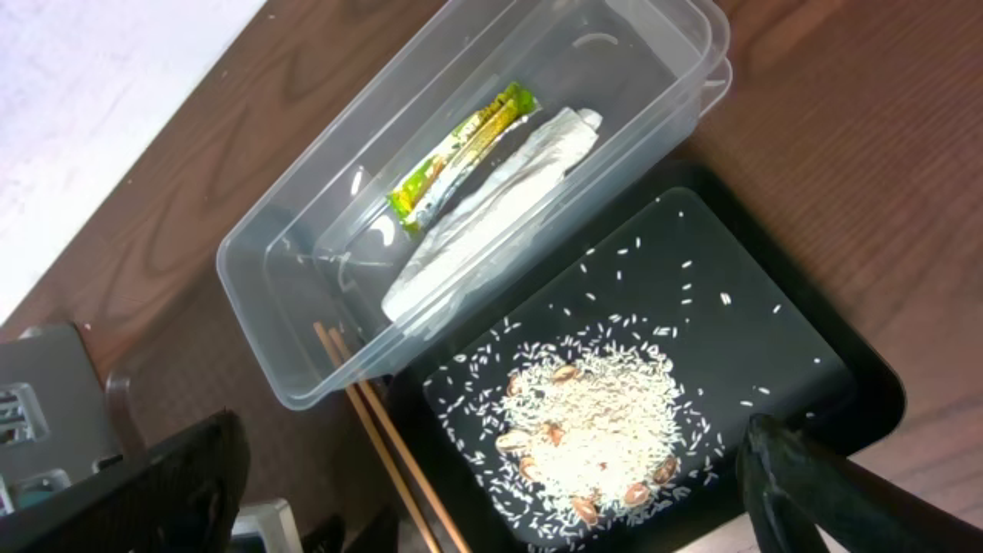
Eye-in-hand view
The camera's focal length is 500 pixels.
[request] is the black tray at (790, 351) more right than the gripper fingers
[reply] Yep
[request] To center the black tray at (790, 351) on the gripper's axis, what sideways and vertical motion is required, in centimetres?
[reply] Right 18.3cm and down 9.6cm
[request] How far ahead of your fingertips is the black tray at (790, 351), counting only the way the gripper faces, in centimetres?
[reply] 18.3cm
